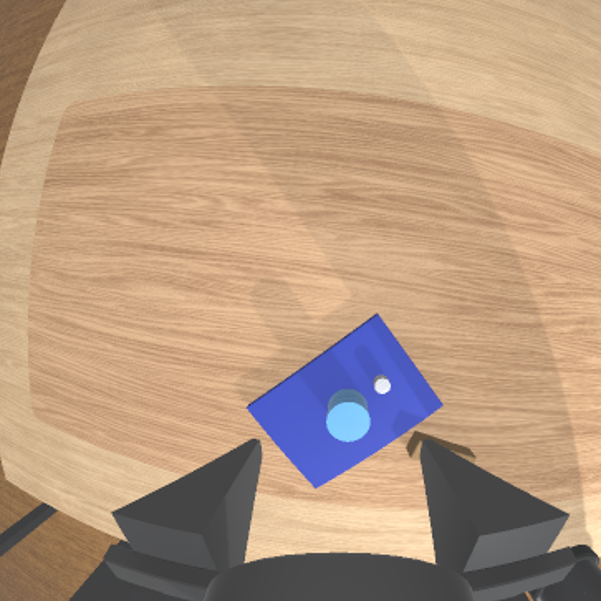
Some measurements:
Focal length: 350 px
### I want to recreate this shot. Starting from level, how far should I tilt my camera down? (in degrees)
83°

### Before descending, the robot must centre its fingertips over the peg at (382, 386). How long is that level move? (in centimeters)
3.1 cm

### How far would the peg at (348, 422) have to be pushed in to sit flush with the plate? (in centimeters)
2.9 cm

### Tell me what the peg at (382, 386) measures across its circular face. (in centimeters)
1.1 cm

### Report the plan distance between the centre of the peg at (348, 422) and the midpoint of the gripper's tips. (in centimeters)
3.0 cm

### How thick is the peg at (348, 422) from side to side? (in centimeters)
2.8 cm

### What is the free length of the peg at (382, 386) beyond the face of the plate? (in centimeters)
1.0 cm

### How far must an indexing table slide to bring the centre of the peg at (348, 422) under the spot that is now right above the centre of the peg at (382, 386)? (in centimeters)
3.0 cm

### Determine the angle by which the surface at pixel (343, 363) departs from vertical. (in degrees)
90°

